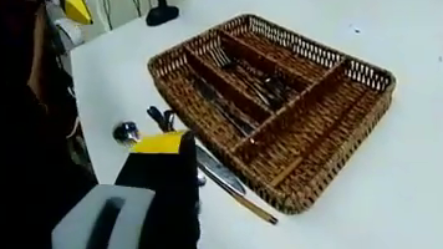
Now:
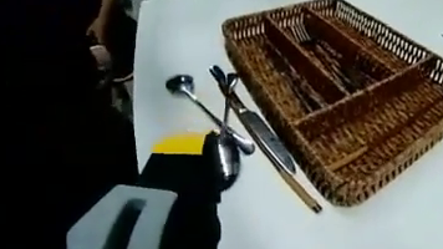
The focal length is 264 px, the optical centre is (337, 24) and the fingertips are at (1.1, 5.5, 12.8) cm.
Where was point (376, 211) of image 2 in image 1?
[322, 213]
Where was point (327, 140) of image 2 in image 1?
[265, 157]
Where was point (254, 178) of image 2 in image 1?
[213, 206]
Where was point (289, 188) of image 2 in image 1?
[244, 207]
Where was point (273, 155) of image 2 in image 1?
[222, 181]
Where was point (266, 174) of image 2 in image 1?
[222, 200]
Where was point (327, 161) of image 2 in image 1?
[269, 177]
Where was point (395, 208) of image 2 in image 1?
[337, 208]
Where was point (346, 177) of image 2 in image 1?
[288, 189]
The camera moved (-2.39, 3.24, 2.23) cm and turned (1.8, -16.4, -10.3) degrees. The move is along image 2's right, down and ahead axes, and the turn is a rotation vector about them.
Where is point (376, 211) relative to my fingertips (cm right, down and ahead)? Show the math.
Same point in image 1: (322, 213)
Lens distortion: too large to triangulate
Estimated depth ≈ 21.3 cm
Right of the camera ≈ 3.9 cm
Down from the camera ≈ 18.7 cm
Offset = (right, down, depth) - fingertips = (3.9, 18.7, 21.3) - (1.1, 5.5, 12.8) = (2.8, 13.2, 8.5) cm
Between the fingers? no
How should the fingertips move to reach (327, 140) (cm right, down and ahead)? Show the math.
Same point in image 1: (265, 157)
Lens distortion: too large to triangulate
Estimated depth ≈ 29.0 cm
Right of the camera ≈ -1.1 cm
Down from the camera ≈ 13.7 cm
Offset = (right, down, depth) - fingertips = (-1.1, 13.7, 29.0) - (1.1, 5.5, 12.8) = (-2.2, 8.2, 16.2) cm
Between the fingers? no
